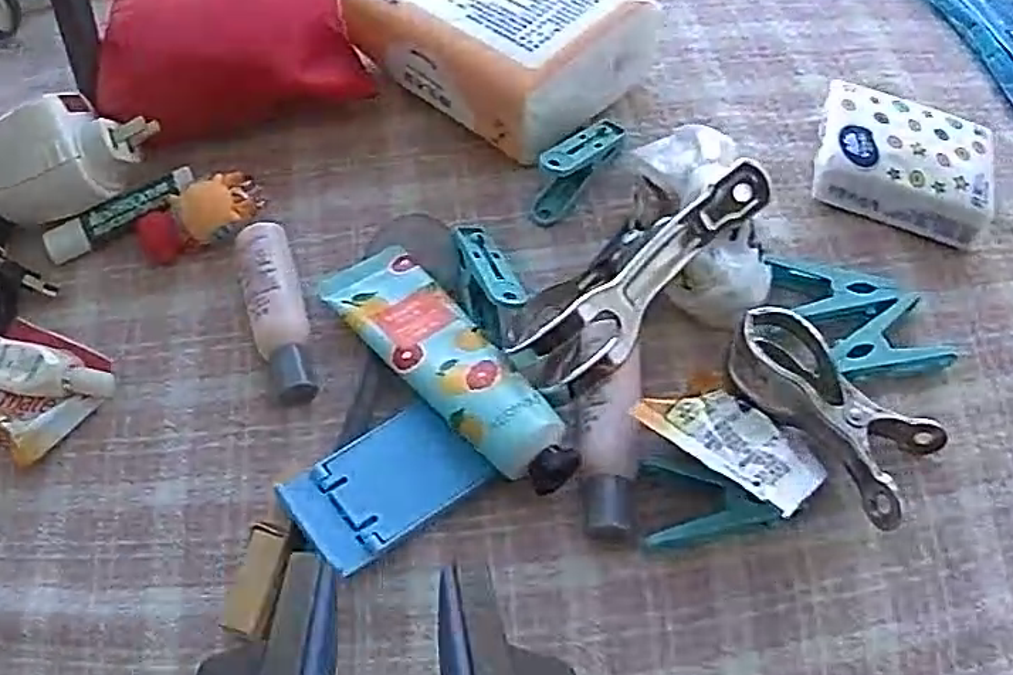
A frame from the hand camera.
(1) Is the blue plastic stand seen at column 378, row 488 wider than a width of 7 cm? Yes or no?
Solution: no
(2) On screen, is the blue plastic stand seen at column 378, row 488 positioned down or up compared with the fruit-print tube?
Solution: down
